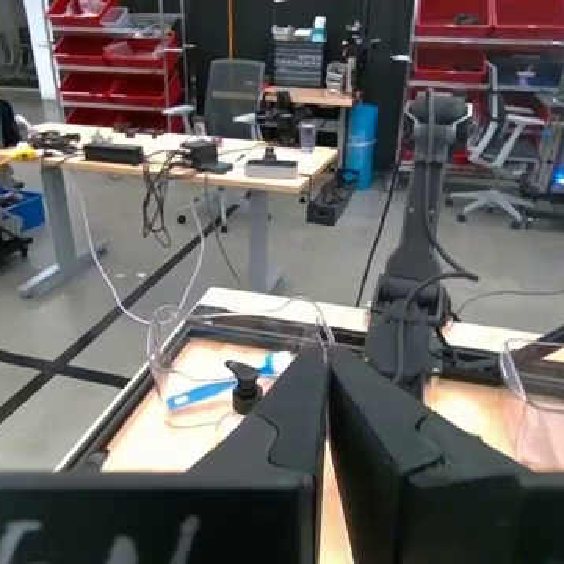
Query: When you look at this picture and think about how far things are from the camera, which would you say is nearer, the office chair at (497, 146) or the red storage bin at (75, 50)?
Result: office chair
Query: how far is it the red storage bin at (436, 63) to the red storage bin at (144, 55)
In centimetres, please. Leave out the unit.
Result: 257.2
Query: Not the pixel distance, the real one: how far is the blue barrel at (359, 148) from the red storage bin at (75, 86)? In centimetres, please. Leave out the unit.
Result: 284.0
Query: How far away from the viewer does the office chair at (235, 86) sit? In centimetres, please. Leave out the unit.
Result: 350.7
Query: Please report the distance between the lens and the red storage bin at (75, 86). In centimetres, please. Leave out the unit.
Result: 493.0
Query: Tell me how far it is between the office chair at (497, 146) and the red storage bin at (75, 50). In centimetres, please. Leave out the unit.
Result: 390.7
